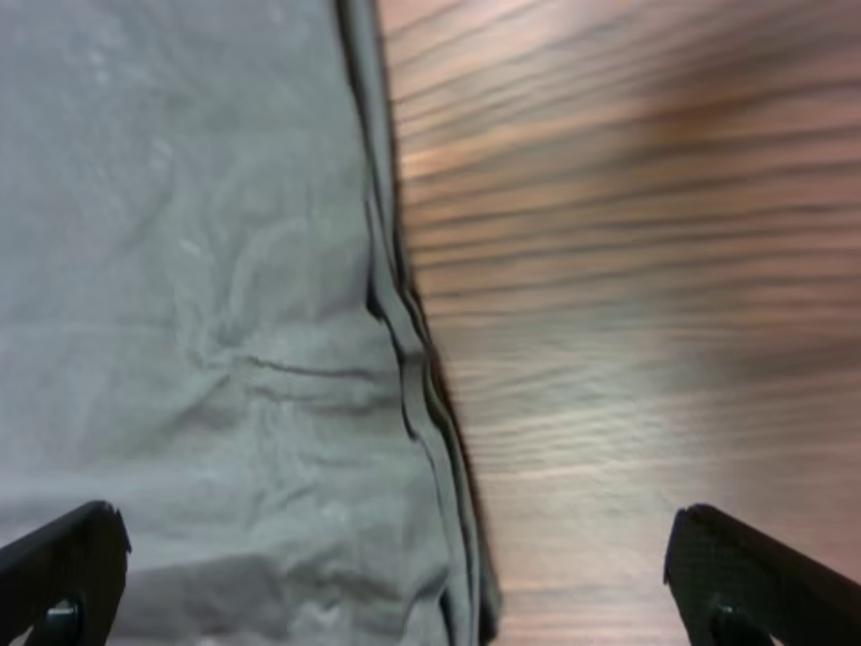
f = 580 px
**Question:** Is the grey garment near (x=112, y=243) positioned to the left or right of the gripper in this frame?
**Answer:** Left

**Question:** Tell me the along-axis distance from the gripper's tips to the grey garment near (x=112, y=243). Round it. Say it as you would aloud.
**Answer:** Five inches

